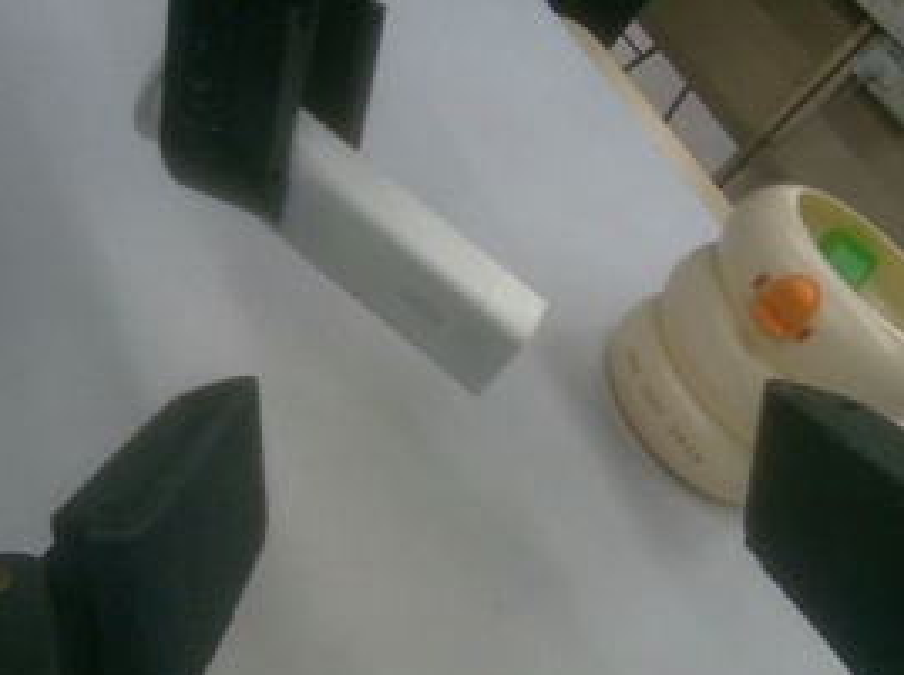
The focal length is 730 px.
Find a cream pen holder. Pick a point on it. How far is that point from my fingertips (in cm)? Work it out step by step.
Where the fingertips would meet: at (496, 415), depth: about 11.2 cm
Cream pen holder: at (798, 300), depth: about 23.9 cm
Forward = object depth - fingertip depth = 23.9 - 11.2 = 12.7 cm
Right of the fingertips: about 10.9 cm
Down from the fingertips: about -3.0 cm
Straight-line distance = sqrt(forward^2 + right^2 + down^2) = sqrt(12.7^2 + 10.9^2 + (-3.0)^2) = 17.0 cm
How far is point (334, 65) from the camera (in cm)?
15.2
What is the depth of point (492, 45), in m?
0.465
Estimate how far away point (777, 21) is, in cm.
161.0
